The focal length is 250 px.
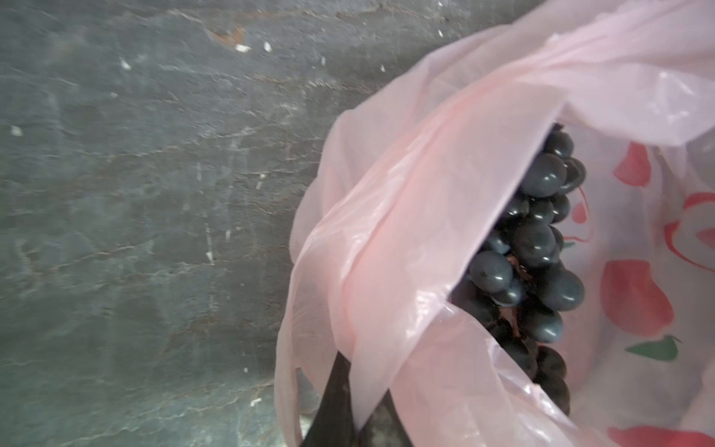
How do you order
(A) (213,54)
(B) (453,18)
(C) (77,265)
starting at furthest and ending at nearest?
(B) (453,18) > (A) (213,54) > (C) (77,265)

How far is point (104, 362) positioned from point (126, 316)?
0.018 meters

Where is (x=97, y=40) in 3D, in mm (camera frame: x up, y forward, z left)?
(85, 130, 136)

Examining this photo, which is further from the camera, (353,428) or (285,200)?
(285,200)

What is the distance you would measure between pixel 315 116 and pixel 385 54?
0.067 metres

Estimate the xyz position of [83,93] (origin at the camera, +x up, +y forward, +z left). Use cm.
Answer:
(5.6, 12.5, 13.7)

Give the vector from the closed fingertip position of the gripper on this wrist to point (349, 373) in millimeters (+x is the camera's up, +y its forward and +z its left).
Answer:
(4, -15, 2)

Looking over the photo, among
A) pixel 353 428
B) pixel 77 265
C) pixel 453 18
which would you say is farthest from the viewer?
pixel 453 18

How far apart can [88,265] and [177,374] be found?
6.2 centimetres

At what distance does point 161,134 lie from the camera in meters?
0.130

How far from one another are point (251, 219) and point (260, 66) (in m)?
0.086

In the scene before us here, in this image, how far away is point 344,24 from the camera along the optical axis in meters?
0.167

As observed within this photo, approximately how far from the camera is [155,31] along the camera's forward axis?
13.8 cm

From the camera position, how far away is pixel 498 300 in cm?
13.3

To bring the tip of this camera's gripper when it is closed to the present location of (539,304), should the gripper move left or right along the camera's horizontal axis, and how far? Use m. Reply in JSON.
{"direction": "right", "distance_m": 0.098}

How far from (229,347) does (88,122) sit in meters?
0.125

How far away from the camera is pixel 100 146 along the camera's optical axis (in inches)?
4.82

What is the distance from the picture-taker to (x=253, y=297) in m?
0.126

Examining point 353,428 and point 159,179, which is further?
point 159,179

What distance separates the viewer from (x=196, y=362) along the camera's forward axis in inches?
4.58

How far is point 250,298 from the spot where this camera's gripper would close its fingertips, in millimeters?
63

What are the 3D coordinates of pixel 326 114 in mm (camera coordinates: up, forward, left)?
(57, 153, 19)

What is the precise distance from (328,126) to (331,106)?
0.042ft

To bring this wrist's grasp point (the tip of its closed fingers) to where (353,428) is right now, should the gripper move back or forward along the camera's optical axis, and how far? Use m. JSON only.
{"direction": "back", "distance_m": 0.030}

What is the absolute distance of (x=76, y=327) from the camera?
0.109m

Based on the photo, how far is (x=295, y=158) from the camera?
0.144 meters

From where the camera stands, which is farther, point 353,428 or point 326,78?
point 326,78
